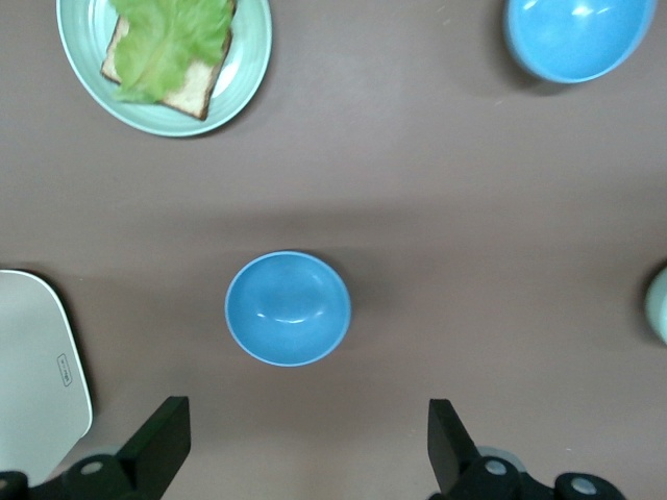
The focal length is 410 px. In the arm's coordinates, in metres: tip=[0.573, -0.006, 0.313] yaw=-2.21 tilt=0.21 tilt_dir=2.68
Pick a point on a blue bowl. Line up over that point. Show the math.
Blue bowl: pixel (288, 309)
Where the gripper would land: (317, 229)
Offset right in the picture ~ -0.038 m
Offset up in the picture ~ -0.097 m
Picture right, in the arm's axes = (cos(yaw), sin(yaw)) = (cos(-2.21), sin(-2.21)) = (-0.597, -0.803)
Picture up, in the arm's axes = (-sin(yaw), cos(yaw)) = (0.803, -0.597)
Move = offset right * picture right + offset up * picture up = -0.038 * (-0.597, -0.803) + (-0.097) * (0.803, -0.597) = (-0.055, 0.088) m
New position = tip + move = (0.573, -0.006) + (-0.055, 0.088) = (0.518, 0.082) m
Distance to move = sqrt((-0.055)**2 + 0.088**2) = 0.104 m
Already lined up (within 0.02 m)? 0.104 >= 0.02, so no
